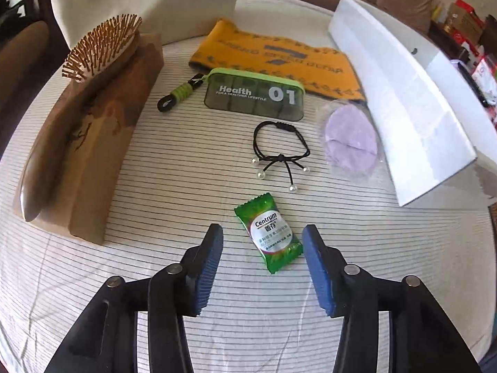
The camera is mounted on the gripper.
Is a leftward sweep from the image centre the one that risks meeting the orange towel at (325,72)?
No.
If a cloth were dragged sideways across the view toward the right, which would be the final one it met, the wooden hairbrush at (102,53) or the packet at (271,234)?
The packet.
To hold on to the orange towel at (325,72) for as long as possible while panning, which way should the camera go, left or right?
Right.
